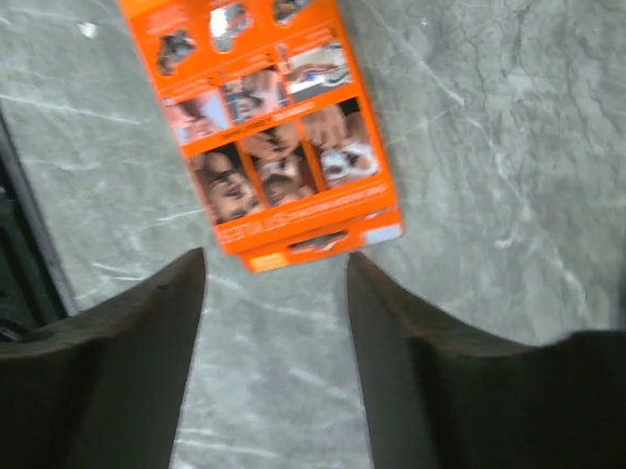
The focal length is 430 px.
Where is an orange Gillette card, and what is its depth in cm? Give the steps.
Pixel: (240, 34)
Edges: (162, 108), (350, 46)
Size in pixels = √((350 − 162)² + (108 − 46)²) = 198 px
Real size ≈ 9.9 cm
Depth = focal length × real size ÷ size in pixels = 430 × 9.9 ÷ 198 = 21.5 cm
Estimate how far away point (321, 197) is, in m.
0.220
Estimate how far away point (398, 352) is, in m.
0.078
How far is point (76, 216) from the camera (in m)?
0.274
